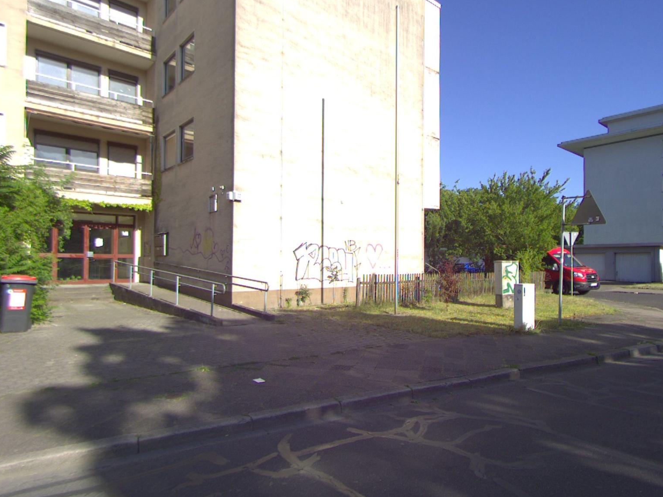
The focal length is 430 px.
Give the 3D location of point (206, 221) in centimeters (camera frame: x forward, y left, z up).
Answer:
(1300, 375, 77)

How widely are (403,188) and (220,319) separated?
9.39 meters

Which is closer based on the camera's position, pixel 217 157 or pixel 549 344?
pixel 549 344

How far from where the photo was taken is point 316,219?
13.8m

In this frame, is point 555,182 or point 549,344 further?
point 555,182

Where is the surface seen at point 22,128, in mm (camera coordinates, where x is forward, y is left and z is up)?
(15403, 10839, 4033)

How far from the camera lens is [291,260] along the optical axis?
1311cm

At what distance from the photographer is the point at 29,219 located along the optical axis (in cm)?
923

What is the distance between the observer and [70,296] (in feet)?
47.1

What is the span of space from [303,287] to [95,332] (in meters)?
6.07

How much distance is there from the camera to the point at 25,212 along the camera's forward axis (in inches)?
368

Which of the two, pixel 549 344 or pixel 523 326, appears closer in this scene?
pixel 549 344

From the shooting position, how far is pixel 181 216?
572 inches

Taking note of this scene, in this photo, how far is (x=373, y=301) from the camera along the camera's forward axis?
39.0 ft

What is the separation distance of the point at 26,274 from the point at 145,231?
885cm

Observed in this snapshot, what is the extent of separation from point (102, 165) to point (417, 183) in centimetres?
1199

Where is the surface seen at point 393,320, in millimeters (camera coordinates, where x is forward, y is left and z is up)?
(9565, -1403, -1571)

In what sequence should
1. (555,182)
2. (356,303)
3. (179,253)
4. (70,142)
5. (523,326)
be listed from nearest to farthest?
1. (523,326)
2. (356,303)
3. (179,253)
4. (70,142)
5. (555,182)

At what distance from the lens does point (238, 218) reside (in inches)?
473

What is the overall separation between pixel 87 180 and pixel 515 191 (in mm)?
18106

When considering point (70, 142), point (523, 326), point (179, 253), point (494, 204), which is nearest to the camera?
point (523, 326)

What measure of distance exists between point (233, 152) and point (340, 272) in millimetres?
5105

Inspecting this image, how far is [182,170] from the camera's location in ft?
47.7
